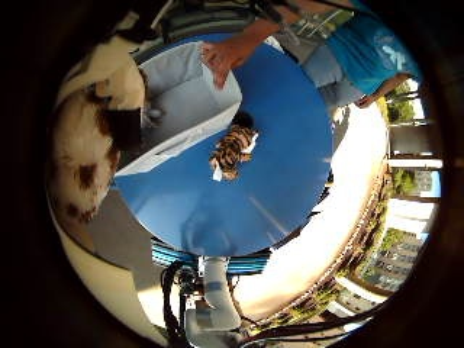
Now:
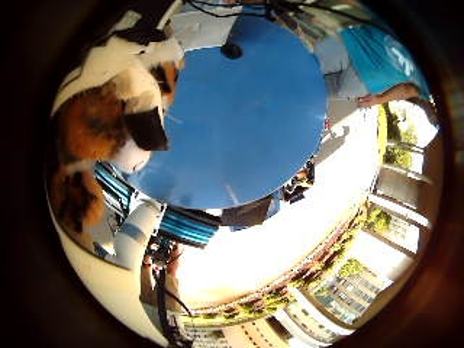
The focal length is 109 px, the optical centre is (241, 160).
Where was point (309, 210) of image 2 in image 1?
[337, 203]
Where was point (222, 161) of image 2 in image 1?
[266, 218]
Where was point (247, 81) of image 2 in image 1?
[266, 148]
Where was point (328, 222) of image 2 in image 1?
[358, 205]
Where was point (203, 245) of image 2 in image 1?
[260, 271]
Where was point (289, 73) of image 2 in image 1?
[294, 116]
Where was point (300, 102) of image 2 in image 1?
[310, 139]
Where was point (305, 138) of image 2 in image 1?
[320, 167]
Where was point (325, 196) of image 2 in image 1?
[348, 183]
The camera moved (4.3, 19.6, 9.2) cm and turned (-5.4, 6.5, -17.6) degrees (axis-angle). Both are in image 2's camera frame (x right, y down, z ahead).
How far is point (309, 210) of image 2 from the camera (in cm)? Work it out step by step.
In image 1: (337, 203)
Lens distortion: too large to triangulate
Depth by eye ≈ 182.1 cm
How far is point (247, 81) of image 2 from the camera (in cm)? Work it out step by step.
In image 1: (266, 148)
Lens distortion: too large to triangulate
Depth by eye ≈ 30.2 cm
